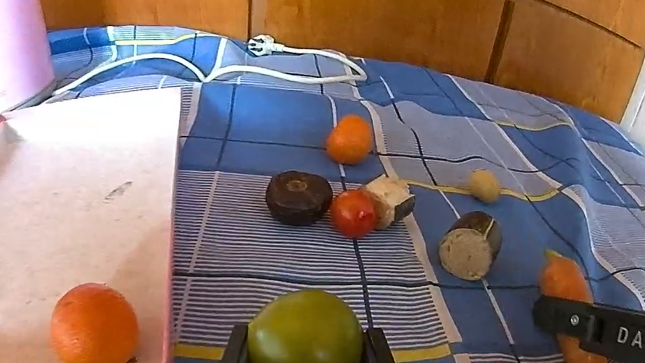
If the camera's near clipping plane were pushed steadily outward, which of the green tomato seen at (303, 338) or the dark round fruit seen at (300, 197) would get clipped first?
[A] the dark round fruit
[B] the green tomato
[B]
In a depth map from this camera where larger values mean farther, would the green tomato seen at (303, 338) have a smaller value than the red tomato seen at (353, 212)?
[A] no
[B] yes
[B]
